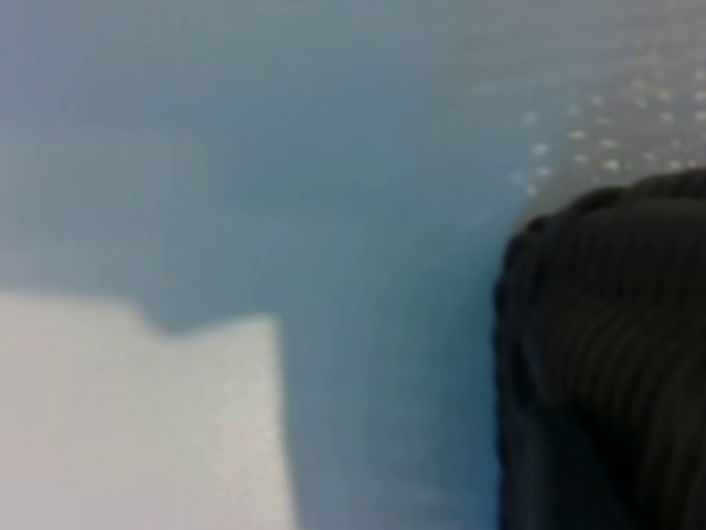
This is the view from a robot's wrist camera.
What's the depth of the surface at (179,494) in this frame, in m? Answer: 0.124 metres
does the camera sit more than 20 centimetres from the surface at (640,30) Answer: No
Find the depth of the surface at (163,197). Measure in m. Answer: 0.114 metres
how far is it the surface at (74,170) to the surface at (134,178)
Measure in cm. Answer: 1.0 centimetres
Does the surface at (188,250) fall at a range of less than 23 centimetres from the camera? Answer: Yes
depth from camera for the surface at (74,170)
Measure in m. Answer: 0.108 metres
